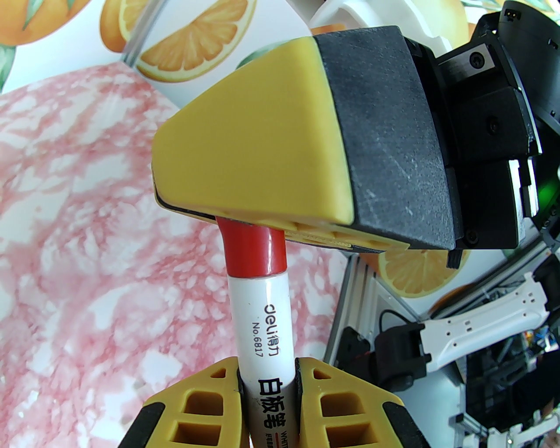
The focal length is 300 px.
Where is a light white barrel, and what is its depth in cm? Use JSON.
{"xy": [262, 315], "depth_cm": 7.0}
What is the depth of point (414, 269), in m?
0.63
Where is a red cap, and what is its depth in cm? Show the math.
Position in the image: (256, 250)
Edges: (224, 248), (285, 244)
Span in pixels = √((285 - 224)² + (248 - 244)²) = 61 px
Real span ≈ 1.5 cm
Depth = focal length × real span / span in pixels = 300 × 1.5 / 61 = 7.4 cm
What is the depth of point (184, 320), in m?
0.32
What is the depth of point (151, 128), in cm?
47.7
